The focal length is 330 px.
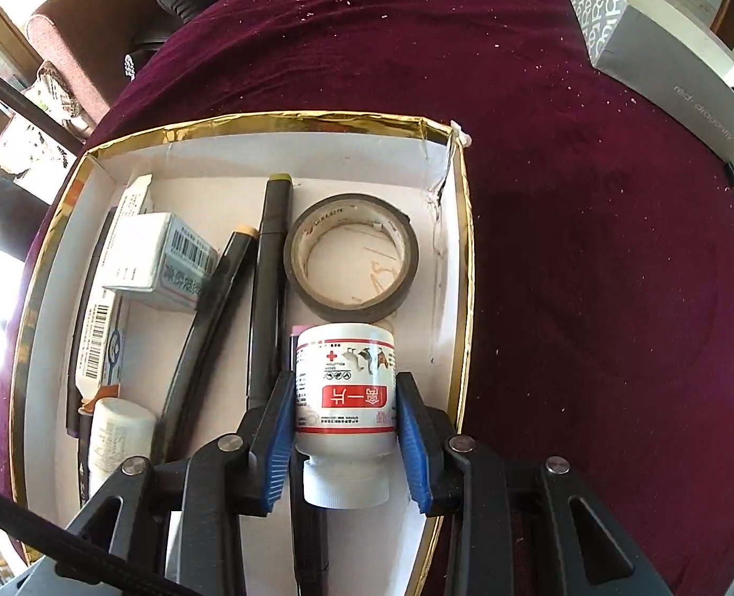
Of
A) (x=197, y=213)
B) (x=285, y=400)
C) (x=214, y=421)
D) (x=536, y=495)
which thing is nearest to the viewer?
(x=536, y=495)

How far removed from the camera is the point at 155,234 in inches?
4.43

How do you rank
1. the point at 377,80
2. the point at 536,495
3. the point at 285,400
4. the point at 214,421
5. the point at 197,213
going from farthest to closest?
the point at 377,80 > the point at 197,213 > the point at 214,421 > the point at 285,400 > the point at 536,495

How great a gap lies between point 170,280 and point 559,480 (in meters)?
0.152

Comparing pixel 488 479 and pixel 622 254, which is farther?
pixel 622 254

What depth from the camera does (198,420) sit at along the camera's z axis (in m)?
0.138

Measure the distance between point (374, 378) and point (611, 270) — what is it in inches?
6.80

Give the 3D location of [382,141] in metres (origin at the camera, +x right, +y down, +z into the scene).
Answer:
(0.008, -0.077, 0.150)

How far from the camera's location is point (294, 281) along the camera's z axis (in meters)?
0.136

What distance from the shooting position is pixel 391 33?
22.4cm

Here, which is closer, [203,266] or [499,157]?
[203,266]

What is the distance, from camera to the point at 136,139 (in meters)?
0.148

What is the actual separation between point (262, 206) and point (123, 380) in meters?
0.125

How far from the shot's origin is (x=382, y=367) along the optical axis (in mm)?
109

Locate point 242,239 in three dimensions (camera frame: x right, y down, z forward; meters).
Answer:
(-0.063, -0.030, 0.155)

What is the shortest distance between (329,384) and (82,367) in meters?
0.127

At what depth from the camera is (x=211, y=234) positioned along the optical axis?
6.40 inches

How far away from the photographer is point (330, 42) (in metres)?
0.219

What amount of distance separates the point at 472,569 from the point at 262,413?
7.4 centimetres

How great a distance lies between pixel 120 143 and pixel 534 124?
11.38 inches

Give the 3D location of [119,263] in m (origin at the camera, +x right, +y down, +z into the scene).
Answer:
(-0.104, -0.015, 0.109)

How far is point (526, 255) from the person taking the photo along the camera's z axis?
0.169 metres

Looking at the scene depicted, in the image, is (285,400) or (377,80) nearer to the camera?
(285,400)
